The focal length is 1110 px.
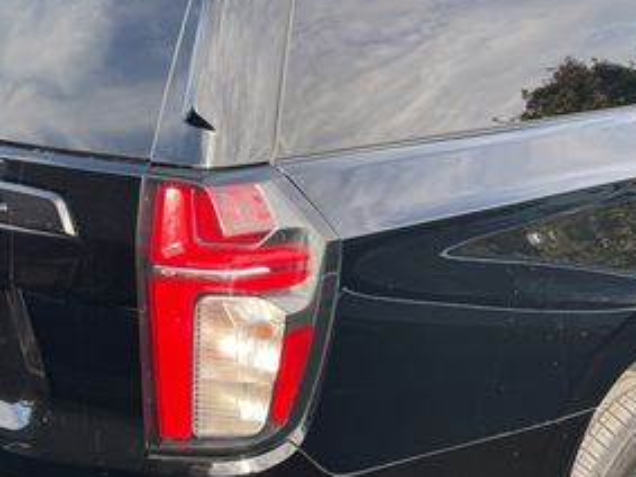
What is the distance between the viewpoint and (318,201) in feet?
5.69

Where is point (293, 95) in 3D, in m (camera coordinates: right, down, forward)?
(-0.04, -0.23, 1.77)

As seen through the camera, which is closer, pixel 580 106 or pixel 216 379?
pixel 216 379

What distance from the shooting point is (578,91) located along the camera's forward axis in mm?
2293

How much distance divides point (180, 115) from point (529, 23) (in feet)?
2.73

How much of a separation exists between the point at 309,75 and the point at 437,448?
67 centimetres

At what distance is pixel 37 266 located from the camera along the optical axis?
5.85 ft

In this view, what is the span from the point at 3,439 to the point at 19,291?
0.85ft

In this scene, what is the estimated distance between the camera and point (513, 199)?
2028 millimetres

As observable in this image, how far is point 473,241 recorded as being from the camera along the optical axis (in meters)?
1.94

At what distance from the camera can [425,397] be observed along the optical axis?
6.09ft

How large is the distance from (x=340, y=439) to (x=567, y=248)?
0.64m

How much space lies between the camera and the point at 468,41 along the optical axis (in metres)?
2.07

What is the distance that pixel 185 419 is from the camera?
5.53 ft

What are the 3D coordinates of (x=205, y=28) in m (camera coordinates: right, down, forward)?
(-0.17, -0.32, 1.73)

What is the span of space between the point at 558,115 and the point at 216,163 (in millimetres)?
855

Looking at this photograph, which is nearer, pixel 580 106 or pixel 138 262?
pixel 138 262

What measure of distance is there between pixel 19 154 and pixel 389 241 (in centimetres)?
62

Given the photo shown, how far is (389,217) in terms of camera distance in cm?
182

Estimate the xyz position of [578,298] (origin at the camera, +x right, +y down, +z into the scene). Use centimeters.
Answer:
(50, 12, 211)

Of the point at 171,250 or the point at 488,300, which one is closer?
the point at 171,250
